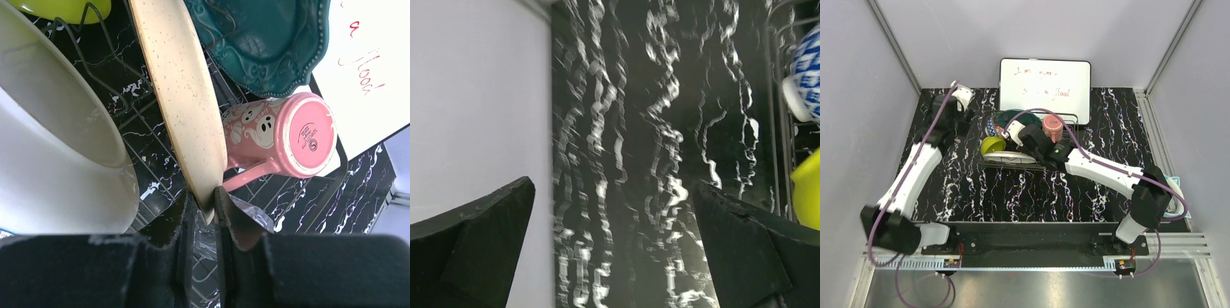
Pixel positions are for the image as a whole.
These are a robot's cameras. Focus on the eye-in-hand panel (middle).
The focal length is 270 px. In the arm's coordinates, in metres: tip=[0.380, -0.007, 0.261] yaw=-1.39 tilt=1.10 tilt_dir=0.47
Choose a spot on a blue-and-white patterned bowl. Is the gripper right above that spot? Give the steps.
Blue-and-white patterned bowl: at (819, 69)
Spot straight below the gripper: (704, 191)
Error right in the picture ≈ 0.118 m
Error up in the picture ≈ 0.095 m
Picture right, in the arm's axes = (cos(yaw), sin(yaw)) = (cos(-1.39), sin(-1.39)) = (0.180, -0.984)
Picture up, in the arm's axes = (-sin(yaw), cos(yaw)) = (0.984, 0.180)
Move = error right * picture right + error up * picture up = 0.118 * (0.180, -0.984) + 0.095 * (0.984, 0.180) = (0.115, -0.099) m
Goal = tip + move = (0.380, -0.007) + (0.115, -0.099) = (0.495, -0.106) m
Length of the move = sqrt(0.115^2 + (-0.099)^2) = 0.152 m
Lined up (within 0.02 m)? 0.152 >= 0.02, so no
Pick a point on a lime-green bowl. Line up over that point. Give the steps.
Lime-green bowl: at (819, 189)
Spot straight below the gripper: (704, 191)
Error right in the picture ≈ 0.112 m
Error up in the picture ≈ 0.000 m
Picture right, in the arm's axes = (cos(yaw), sin(yaw)) = (cos(-1.39), sin(-1.39)) = (0.180, -0.984)
Picture up, in the arm's axes = (-sin(yaw), cos(yaw)) = (0.984, 0.180)
Move = error right * picture right + error up * picture up = 0.112 * (0.180, -0.984) + 0.000 * (0.984, 0.180) = (0.020, -0.110) m
Goal = tip + move = (0.380, -0.007) + (0.020, -0.110) = (0.400, -0.117) m
Length of the move = sqrt(0.020^2 + (-0.110)^2) = 0.112 m
Lined up to begin with (within 0.02 m)? 0.112 >= 0.02, so no
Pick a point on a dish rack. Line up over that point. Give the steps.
Dish rack: at (773, 118)
Spot straight below the gripper: (704, 191)
Error right in the picture ≈ 0.088 m
Error up in the picture ≈ 0.089 m
Picture right, in the arm's axes = (cos(yaw), sin(yaw)) = (cos(-1.39), sin(-1.39)) = (0.180, -0.984)
Picture up, in the arm's axes = (-sin(yaw), cos(yaw)) = (0.984, 0.180)
Move = error right * picture right + error up * picture up = 0.088 * (0.180, -0.984) + 0.089 * (0.984, 0.180) = (0.103, -0.071) m
Goal = tip + move = (0.380, -0.007) + (0.103, -0.071) = (0.483, -0.078) m
Length of the move = sqrt(0.103^2 + (-0.071)^2) = 0.125 m
Lined up to begin with (within 0.02 m)? 0.125 >= 0.02, so no
